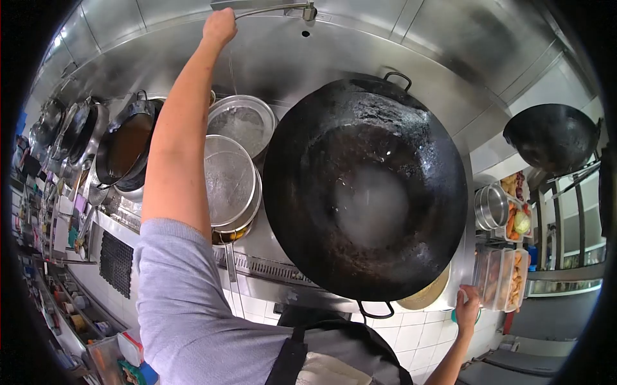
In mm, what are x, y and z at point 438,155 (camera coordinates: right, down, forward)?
(478, -138, 638)

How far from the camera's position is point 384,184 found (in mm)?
711

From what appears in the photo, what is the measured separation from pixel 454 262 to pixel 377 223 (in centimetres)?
55.8

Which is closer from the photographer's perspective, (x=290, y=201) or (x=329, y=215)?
(x=290, y=201)

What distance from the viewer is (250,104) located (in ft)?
2.26

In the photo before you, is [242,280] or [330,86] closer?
[330,86]

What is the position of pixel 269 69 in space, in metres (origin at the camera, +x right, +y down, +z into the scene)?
(-0.203, -0.568, 0.767)

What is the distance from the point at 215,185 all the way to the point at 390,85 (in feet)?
2.17

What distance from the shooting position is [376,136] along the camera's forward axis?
0.69 metres

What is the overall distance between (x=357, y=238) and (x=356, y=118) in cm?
41.7

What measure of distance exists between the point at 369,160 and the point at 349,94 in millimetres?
253

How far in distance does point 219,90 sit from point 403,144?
89.8cm

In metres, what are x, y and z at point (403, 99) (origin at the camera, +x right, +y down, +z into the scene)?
(0.323, -0.333, 0.603)

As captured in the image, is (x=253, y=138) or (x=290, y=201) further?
(x=253, y=138)

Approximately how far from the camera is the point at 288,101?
89.4 centimetres

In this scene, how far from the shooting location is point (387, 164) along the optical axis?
72.0cm

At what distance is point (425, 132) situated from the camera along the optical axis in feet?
2.13

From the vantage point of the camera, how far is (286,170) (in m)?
0.56

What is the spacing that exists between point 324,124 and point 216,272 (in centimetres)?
55.3

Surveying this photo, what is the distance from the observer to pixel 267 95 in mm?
866

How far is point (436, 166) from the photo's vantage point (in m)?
0.65
